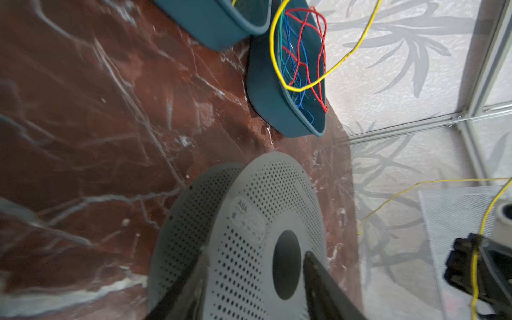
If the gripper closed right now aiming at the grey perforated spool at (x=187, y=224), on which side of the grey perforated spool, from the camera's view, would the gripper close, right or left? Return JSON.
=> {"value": "right"}
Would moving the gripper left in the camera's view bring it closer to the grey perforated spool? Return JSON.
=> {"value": "yes"}
